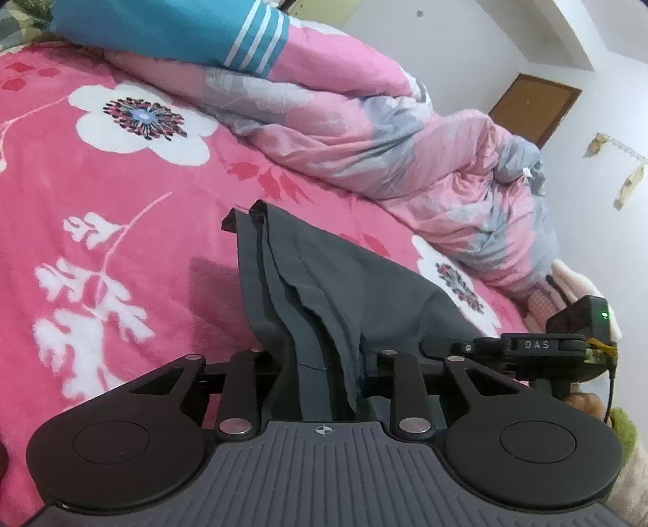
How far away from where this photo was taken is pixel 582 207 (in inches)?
52.44

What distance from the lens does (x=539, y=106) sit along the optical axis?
5.741 feet

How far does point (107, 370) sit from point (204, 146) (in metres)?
0.32

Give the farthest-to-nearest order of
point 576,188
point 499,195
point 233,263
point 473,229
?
point 576,188, point 499,195, point 473,229, point 233,263

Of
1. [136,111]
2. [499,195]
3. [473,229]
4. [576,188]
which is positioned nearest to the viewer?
[136,111]

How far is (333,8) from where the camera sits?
1463 millimetres

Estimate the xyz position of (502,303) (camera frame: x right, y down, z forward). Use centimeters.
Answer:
(46.0, 9.3, 68.7)

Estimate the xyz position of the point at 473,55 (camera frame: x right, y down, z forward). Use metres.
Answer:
(1.313, -1.862, 1.960)

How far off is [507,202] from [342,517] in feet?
2.70

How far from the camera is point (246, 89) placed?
39.3 centimetres

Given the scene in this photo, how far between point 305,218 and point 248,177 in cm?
8.9

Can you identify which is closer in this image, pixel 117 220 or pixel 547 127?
pixel 117 220

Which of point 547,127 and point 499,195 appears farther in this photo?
point 547,127

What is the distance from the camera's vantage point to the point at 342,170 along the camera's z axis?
0.47 meters

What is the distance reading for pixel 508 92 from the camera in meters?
2.09

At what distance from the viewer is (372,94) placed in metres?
0.54

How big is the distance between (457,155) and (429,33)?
218.6 cm

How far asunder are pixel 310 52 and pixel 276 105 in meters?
0.12

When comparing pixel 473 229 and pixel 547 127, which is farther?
pixel 547 127

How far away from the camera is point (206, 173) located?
0.30 metres

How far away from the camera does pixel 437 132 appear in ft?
1.71

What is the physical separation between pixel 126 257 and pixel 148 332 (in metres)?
0.06

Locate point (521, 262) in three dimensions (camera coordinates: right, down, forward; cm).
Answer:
(53.0, -1.3, 69.8)
